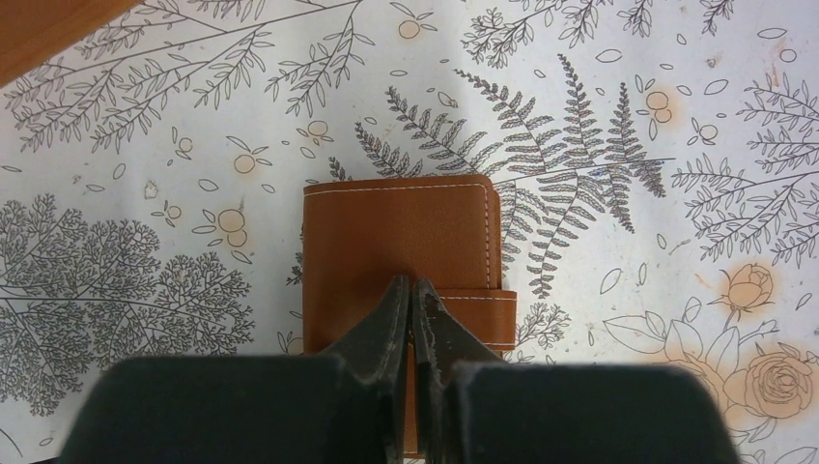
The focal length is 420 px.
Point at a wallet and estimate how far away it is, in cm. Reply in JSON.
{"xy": [413, 226], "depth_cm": 15.0}
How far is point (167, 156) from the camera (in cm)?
17.3
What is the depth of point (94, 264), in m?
0.17
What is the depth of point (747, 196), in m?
0.17
